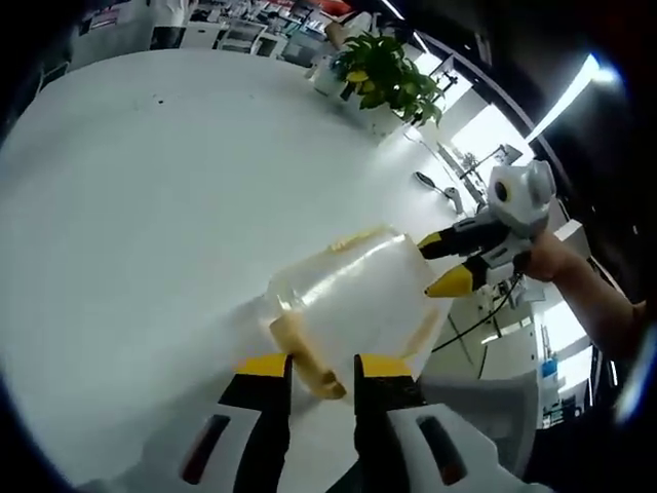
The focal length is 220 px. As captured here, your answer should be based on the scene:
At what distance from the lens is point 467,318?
2.123 metres

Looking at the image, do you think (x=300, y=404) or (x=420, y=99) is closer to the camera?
(x=300, y=404)

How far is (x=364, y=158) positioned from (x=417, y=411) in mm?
518

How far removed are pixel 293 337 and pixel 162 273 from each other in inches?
5.17

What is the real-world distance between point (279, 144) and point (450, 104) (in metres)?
5.972

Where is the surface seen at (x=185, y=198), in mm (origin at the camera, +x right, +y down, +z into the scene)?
(-150, -60, 194)

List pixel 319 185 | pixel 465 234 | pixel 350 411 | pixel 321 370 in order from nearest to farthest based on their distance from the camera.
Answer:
pixel 321 370 < pixel 350 411 < pixel 465 234 < pixel 319 185

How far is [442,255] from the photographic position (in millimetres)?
239

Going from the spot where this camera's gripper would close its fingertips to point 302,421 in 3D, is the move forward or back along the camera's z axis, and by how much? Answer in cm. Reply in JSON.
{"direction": "forward", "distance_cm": 2.6}

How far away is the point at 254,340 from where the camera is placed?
0.170 metres

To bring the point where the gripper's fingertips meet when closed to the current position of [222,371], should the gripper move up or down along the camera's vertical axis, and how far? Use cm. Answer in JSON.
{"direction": "down", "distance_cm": 4.2}

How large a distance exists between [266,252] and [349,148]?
1.210ft

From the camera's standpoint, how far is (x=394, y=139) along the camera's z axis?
2.592ft

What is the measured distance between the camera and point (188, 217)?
7.36 inches

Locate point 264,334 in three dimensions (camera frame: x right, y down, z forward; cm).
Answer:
(-5.3, 7.0, 17.7)

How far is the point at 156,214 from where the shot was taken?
16.7 cm

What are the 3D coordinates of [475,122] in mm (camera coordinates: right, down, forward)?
(3693, -3228, 3603)

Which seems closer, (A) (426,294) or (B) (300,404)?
(B) (300,404)

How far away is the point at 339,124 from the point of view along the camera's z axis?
0.530 meters

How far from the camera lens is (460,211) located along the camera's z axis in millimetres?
774

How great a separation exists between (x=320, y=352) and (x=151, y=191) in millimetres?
230

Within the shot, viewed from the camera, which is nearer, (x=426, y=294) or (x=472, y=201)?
(x=426, y=294)

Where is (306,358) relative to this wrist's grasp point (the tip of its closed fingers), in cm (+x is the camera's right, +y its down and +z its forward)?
(-0.8, 0.8, -1.1)

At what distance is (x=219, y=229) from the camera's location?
0.660ft

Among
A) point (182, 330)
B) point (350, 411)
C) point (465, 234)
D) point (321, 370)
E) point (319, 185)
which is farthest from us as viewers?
point (319, 185)

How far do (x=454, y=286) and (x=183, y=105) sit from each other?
48.4 centimetres

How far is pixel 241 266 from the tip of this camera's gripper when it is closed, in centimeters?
11.2
